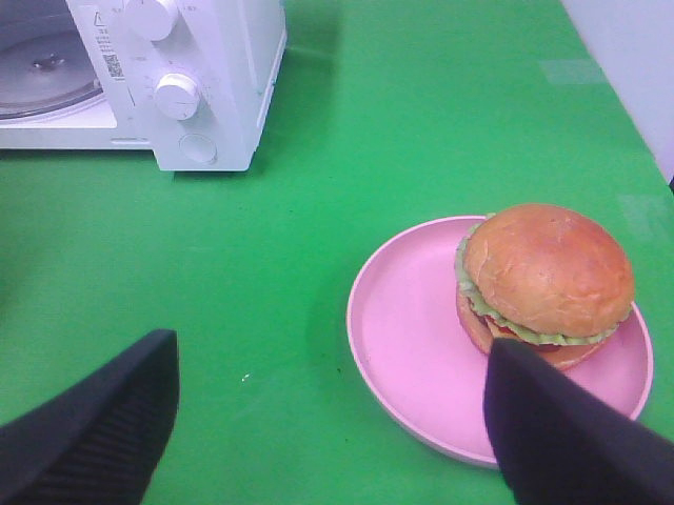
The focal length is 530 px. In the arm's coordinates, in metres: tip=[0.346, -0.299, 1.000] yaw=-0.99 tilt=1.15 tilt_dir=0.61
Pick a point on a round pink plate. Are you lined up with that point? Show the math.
Round pink plate: pixel (405, 337)
Spot straight below the gripper: below the image
Gap right in the image: about 0.046 m
Gap up in the image: about 0.165 m
Image right, in the arm's axes = (cos(yaw), sin(yaw)) = (cos(-0.99), sin(-0.99)) = (0.549, -0.836)
Image up, in the arm's axes = (-sin(yaw), cos(yaw)) = (0.836, 0.549)
Move = gap right * image right + gap up * image up = 0.046 * (0.549, -0.836) + 0.165 * (0.836, 0.549) = (0.163, 0.052) m
Target = tip + move = (0.346, -0.299) + (0.163, 0.052) = (0.509, -0.247) m
Distance to move = sqrt(0.163^2 + 0.052^2) = 0.171 m
Lined up (within 0.02 m)? 0.171 >= 0.02, so no
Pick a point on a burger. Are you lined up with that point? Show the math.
Burger: pixel (544, 278)
Spot straight below the gripper: below the image
Gap right in the image: about 0.123 m
Gap up in the image: about 0.145 m
Image right, in the arm's axes = (cos(yaw), sin(yaw)) = (cos(-0.99), sin(-0.99)) = (0.549, -0.836)
Image up, in the arm's axes = (-sin(yaw), cos(yaw)) = (0.836, 0.549)
Move = gap right * image right + gap up * image up = 0.123 * (0.549, -0.836) + 0.145 * (0.836, 0.549) = (0.189, -0.023) m
Target = tip + move = (0.346, -0.299) + (0.189, -0.023) = (0.535, -0.322) m
Distance to move = sqrt(0.189^2 + (-0.023)^2) = 0.190 m
Lined up (within 0.02 m)? 0.190 >= 0.02, so no
